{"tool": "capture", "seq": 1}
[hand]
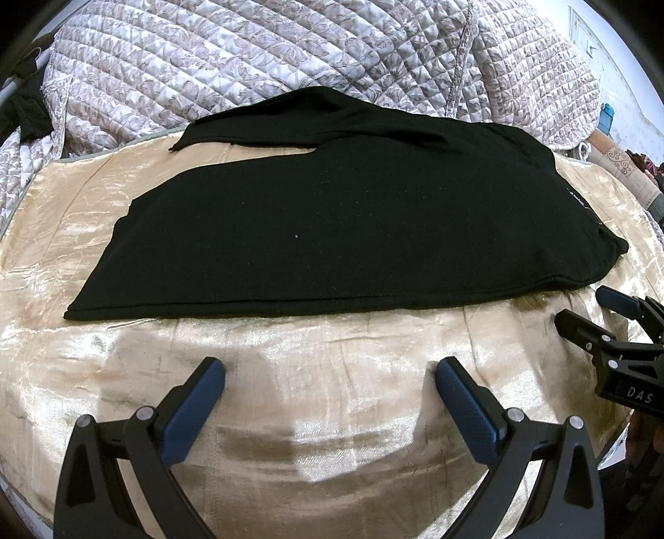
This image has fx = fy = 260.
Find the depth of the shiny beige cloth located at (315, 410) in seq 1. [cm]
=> 9.6 cm.
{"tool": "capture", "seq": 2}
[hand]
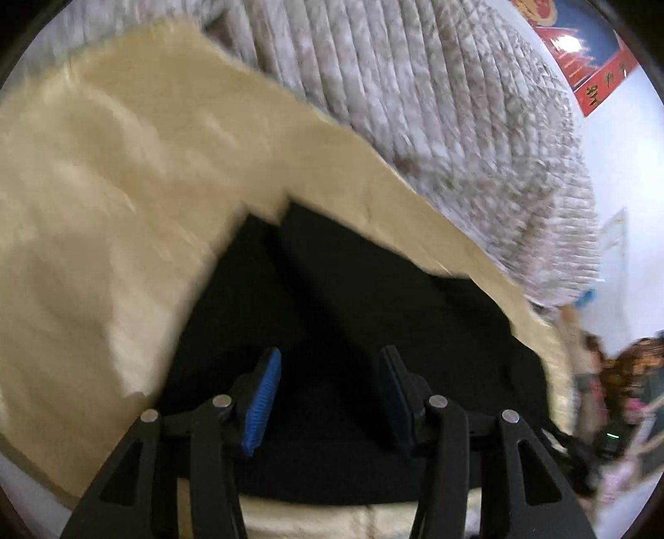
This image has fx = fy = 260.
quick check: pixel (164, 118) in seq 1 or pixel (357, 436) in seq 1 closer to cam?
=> Pixel (357, 436) in seq 1.
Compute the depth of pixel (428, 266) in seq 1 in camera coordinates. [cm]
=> 13.9 cm.
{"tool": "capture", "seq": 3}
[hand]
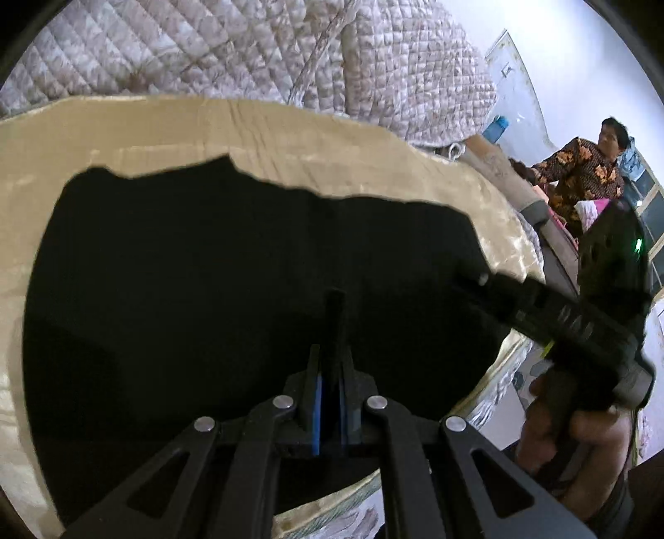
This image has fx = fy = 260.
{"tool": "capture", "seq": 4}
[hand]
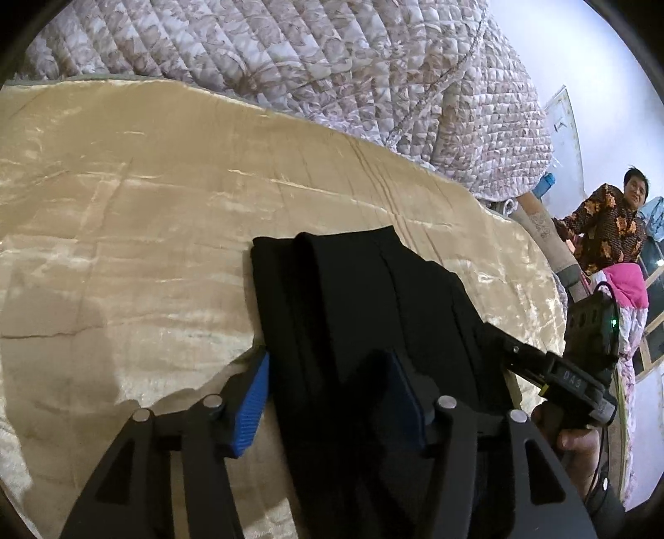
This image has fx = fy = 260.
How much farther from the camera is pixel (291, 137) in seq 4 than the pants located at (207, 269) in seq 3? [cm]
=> 12.5 cm.
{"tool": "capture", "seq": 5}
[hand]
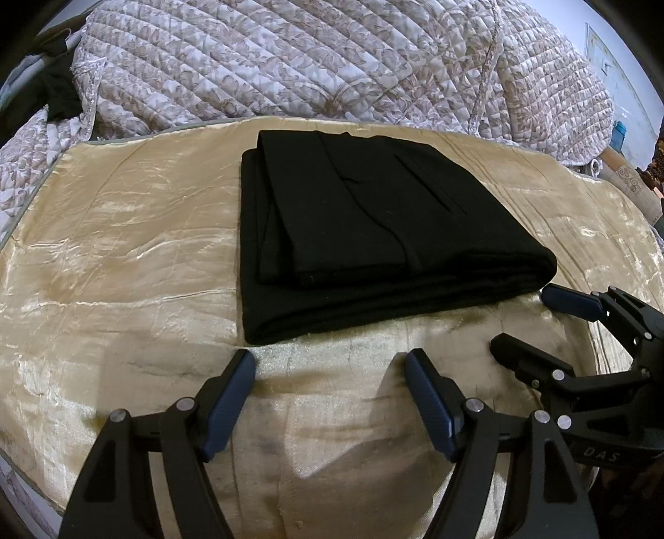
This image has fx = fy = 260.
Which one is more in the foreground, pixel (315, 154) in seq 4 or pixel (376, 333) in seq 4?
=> Pixel (376, 333) in seq 4.
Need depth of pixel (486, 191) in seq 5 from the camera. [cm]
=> 18.8 cm.
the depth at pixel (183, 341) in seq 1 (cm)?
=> 11.1 cm.
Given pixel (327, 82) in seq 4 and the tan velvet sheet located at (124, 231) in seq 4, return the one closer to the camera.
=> The tan velvet sheet located at (124, 231) in seq 4.
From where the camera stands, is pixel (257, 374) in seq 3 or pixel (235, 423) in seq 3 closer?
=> Pixel (235, 423) in seq 3.
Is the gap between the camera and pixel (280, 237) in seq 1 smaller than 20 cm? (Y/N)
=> Y.
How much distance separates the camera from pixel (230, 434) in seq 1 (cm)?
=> 8.8 cm.
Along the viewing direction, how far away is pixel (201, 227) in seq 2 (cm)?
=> 14.3 cm.
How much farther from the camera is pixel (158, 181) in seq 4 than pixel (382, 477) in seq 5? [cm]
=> 5.2 cm.
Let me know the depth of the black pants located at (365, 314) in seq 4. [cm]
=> 13.8 cm.
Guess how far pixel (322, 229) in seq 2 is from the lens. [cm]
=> 20.4 cm.
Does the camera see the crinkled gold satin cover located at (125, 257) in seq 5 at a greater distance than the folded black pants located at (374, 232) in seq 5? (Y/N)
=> Y.
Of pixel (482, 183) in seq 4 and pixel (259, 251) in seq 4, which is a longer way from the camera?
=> Pixel (482, 183) in seq 4.
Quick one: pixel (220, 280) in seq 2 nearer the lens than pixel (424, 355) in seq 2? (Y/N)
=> Y.
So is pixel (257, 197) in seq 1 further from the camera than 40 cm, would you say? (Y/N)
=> N.
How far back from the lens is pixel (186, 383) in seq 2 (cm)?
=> 9.6 cm.
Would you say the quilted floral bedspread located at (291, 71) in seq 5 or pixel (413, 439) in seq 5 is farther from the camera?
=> The quilted floral bedspread located at (291, 71) in seq 5.
